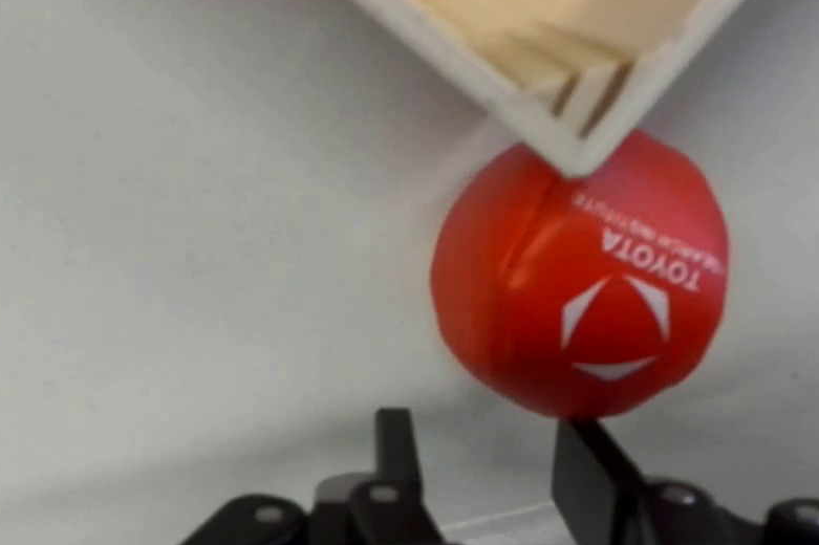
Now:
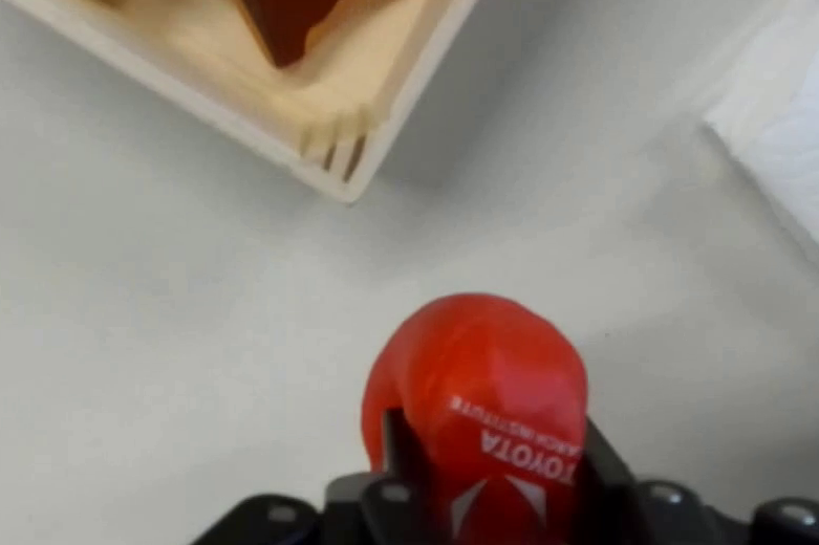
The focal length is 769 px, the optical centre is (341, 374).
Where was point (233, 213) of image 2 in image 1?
[323, 165]
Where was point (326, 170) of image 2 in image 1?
[555, 115]
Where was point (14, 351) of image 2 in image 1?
out of view
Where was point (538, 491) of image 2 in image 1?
moved
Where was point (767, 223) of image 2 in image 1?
out of view
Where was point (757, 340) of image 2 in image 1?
out of view
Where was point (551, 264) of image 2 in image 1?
[745, 277]
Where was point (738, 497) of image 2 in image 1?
out of view
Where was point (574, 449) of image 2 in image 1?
on the gripper
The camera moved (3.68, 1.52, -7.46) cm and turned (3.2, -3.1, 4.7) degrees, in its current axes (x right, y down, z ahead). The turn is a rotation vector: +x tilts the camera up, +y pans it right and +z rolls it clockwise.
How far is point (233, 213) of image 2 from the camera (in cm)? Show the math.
Match in image 1: (323, 165)
Lens distortion: small
Without the rotation = (323, 165) rotated by (-3.2, 3.1, -4.7) degrees = (349, 211)
Parallax in x = 349 − 233 = 116 px
Pixels from centre = 349 − 341 = 8 px
Depth = (focal length × move right − pixels from centre × move ahead) / parallax = (769 × 3.68 − 8 × (-7.46)) / 116 = (2829.92 − (-59.68)) / 116 = 2889.6 / 116 = 24.9 cm
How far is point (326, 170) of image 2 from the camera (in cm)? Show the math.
Match in image 1: (555, 115)
Lens distortion: small
Without the rotation = (555, 115) rotated by (-3.2, 3.1, -4.7) degrees = (576, 140)
Parallax in x = 576 − 326 = 250 px
Pixels from centre = 576 − 341 = 235 px
Depth = (focal length × move right − pixels from centre × move ahead) / parallax = (769 × 3.68 − 235 × (-7.46)) / 250 = (2829.92 − (-1753.1)) / 250 = 4583.02 / 250 = 18.3 cm
